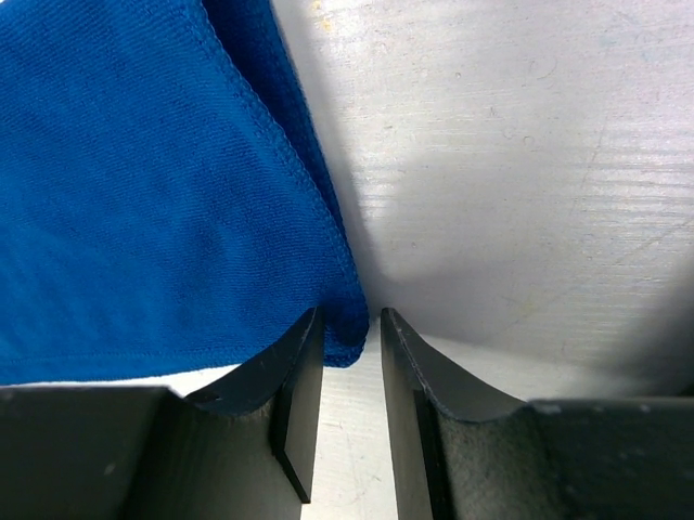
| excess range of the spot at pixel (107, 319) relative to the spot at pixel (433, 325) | 59 mm |
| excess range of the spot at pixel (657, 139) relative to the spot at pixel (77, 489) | 67 mm |
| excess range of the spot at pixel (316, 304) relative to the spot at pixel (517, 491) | 115 mm |
